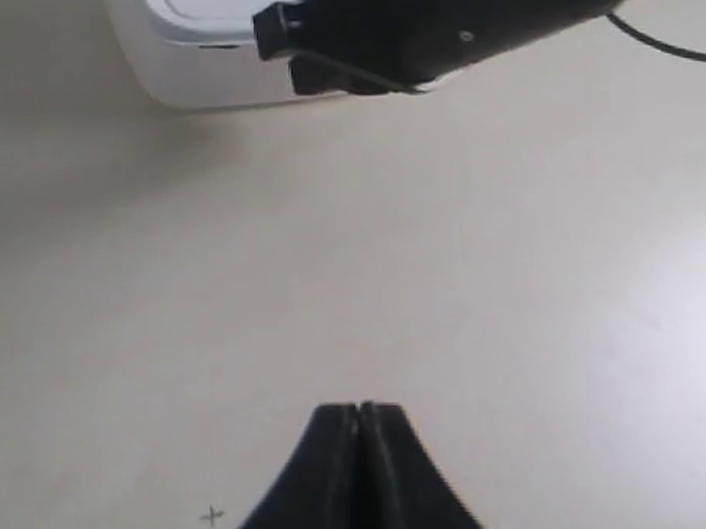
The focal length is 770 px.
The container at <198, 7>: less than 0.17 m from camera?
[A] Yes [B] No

B

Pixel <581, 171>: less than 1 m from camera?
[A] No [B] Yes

B

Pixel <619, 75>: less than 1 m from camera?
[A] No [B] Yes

B

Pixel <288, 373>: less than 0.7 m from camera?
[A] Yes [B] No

A

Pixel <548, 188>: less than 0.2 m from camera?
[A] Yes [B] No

B

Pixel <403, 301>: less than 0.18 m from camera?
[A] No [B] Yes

A

